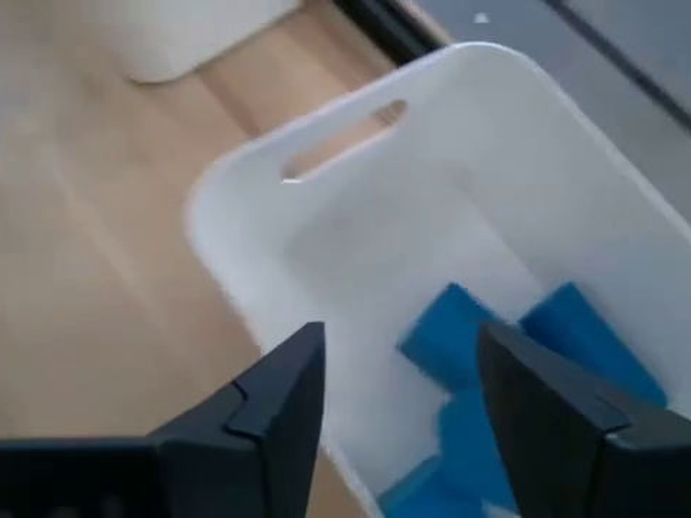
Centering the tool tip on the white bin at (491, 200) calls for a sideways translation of 5.4 cm right.
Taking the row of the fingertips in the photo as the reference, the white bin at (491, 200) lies above it.
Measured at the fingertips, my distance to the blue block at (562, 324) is 11.7 cm.
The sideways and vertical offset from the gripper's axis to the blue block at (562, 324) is 7.5 cm right and 4.0 cm down.
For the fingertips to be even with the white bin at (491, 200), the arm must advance 13.4 cm.
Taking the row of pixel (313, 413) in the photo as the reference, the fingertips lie above it.
